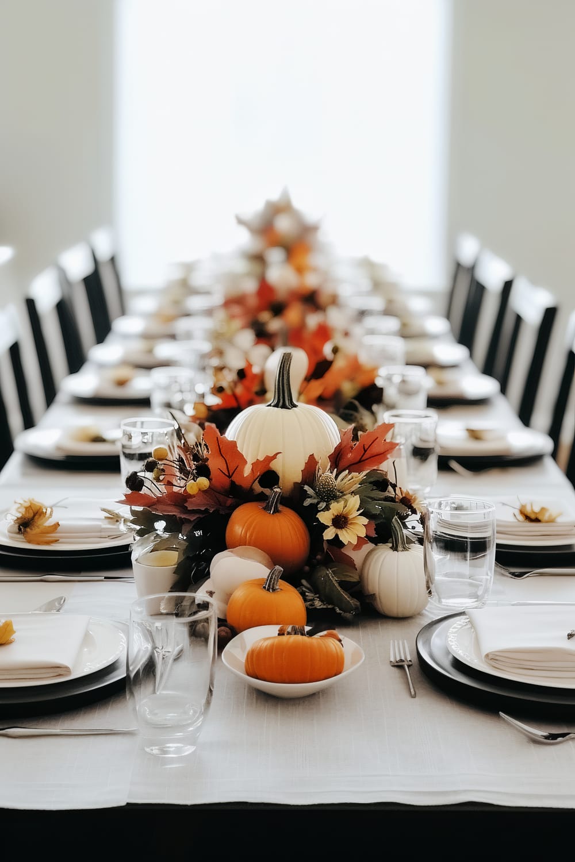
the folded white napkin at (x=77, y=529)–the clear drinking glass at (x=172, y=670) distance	55 cm
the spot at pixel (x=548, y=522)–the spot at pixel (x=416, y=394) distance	62 cm
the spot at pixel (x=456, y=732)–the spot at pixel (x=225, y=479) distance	41 cm
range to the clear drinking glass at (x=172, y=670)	145 cm
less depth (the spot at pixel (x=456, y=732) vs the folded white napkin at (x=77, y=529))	The spot at pixel (x=456, y=732)
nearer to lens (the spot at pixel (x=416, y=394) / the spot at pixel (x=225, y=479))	The spot at pixel (x=225, y=479)
